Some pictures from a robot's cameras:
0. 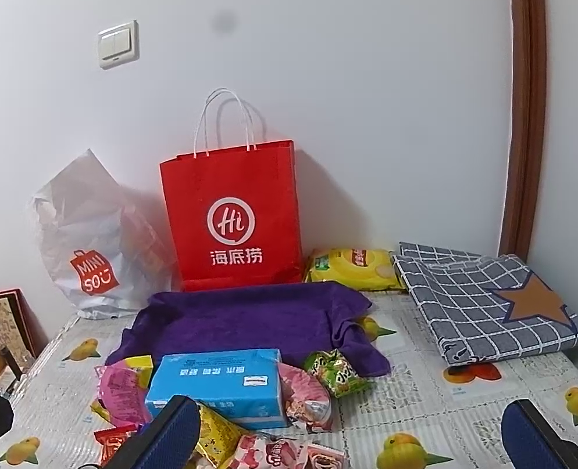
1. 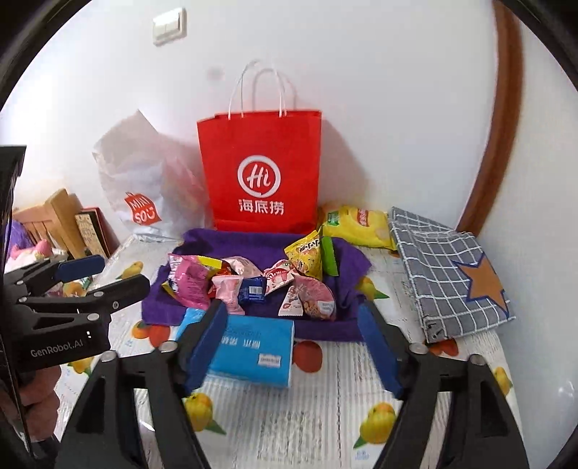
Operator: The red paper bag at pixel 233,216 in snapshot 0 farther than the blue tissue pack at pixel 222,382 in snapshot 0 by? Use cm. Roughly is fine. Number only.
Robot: 25
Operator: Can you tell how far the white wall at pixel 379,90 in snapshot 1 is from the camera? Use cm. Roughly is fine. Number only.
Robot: 35
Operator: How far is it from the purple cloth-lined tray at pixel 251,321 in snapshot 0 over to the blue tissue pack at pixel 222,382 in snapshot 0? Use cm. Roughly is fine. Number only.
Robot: 21
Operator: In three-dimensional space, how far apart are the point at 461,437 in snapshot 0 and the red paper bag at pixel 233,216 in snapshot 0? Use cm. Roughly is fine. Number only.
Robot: 48
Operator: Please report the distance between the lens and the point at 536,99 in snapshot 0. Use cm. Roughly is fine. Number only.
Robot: 55
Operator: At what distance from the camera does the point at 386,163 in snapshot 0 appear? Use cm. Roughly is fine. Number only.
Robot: 67
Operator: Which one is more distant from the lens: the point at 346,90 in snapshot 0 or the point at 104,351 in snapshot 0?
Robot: point at 346,90 in snapshot 0
